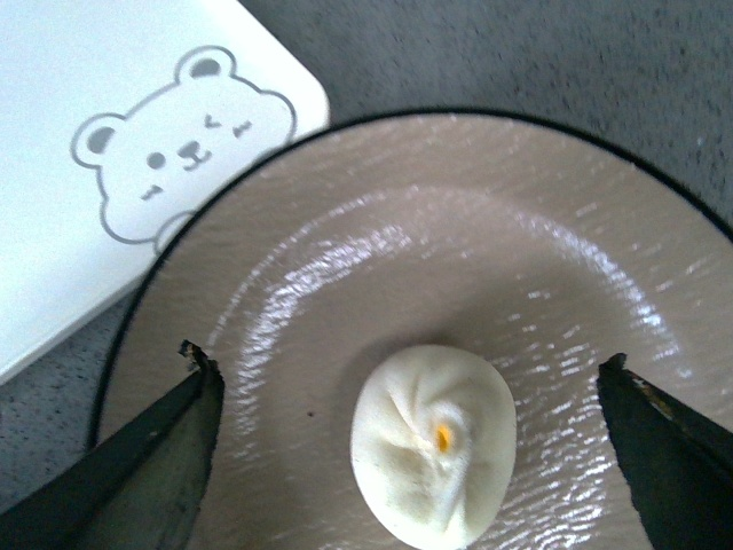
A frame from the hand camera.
closest to cam between pixel (140, 473) and pixel (257, 513)?
Pixel (140, 473).
How far away does pixel (343, 523) sit from the point where this was shot? (in mm)
152 mm.
Give the depth of pixel (574, 87) relative to the camera. (in mm)
233 mm.
Any idea how far pixel (574, 87) is from pixel (273, 434)? (in mm)
220 mm.
Of the two, pixel (395, 22) and pixel (10, 337), which is closest to the camera?
Pixel (10, 337).
I want to know how far pixel (273, 434) is from the camera. (in mm)
162 mm.
Report the point-to-point distance between pixel (140, 473) and pixel (257, 513). (in mm)
96 mm.
